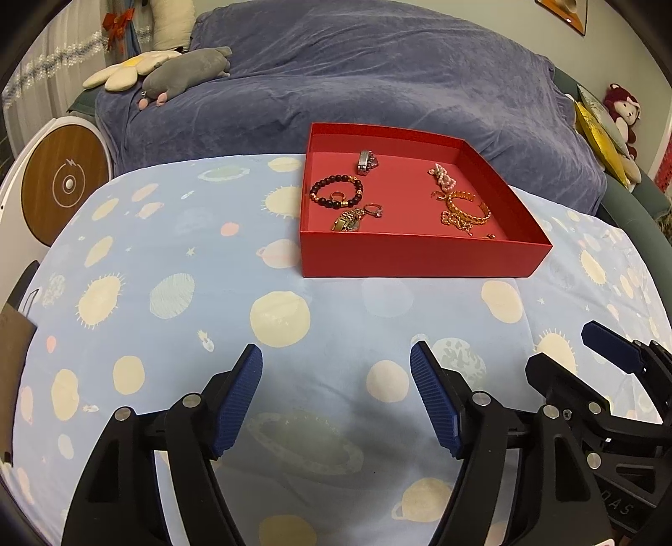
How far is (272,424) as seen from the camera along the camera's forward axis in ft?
0.465

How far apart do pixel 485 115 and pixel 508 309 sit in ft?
2.885

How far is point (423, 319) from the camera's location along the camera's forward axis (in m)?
0.195

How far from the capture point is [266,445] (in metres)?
0.133

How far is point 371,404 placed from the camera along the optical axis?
0.507 feet

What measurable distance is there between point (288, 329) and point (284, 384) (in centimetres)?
4.1

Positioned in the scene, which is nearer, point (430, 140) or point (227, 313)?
point (227, 313)

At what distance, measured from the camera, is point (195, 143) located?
0.704 metres

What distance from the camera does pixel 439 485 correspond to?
119mm

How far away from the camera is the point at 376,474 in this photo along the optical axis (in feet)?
0.412

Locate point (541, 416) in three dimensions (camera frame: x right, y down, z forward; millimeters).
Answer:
(67, 44, 57)

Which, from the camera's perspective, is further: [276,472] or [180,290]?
[180,290]

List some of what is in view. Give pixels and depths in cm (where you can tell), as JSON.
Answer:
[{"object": "dark bead bracelet", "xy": [336, 191]}, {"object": "blue-grey blanket", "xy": [357, 75], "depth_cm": 79.5}, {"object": "gold cuff", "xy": [468, 206], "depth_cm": 29.6}, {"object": "gold chain", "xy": [455, 222]}, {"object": "shallow red box", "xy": [420, 261], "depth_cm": 20.1}, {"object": "cloth-covered table", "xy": [167, 294], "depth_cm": 19.3}]

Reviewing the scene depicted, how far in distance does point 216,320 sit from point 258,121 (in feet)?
2.443

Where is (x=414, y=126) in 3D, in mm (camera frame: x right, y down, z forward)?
(235, -479, 670)

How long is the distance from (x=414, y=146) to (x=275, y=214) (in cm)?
24.4

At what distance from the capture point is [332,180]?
0.300m

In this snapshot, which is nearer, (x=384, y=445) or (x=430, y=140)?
(x=384, y=445)
